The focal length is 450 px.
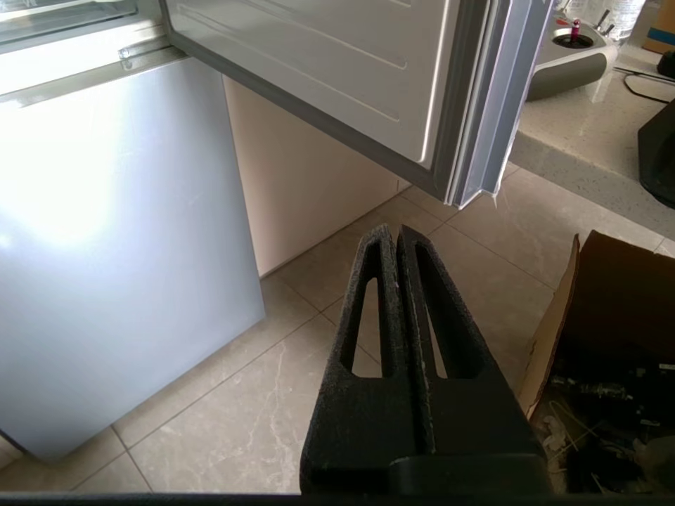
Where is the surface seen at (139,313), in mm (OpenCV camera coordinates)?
(-424, 129, 998)

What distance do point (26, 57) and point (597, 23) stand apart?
31.44 inches

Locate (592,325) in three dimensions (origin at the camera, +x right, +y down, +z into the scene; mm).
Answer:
(686, 194, 1194)

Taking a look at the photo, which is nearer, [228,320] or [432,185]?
[432,185]

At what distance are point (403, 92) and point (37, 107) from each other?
1.778 ft

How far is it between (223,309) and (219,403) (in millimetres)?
243

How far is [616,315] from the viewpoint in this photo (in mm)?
1139

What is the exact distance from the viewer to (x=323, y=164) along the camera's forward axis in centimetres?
127.8

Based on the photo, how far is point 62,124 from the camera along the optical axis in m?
0.702

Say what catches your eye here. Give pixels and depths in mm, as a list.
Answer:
- cardboard box (671, 336): 1099 mm

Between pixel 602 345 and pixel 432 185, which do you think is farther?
pixel 602 345

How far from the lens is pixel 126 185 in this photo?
0.823 meters

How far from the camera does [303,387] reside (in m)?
1.214

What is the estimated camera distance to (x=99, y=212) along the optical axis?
816 millimetres

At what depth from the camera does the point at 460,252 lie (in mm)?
1561

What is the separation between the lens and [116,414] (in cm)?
111.8

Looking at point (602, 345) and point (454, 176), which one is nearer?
point (454, 176)

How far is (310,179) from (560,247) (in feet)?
3.038
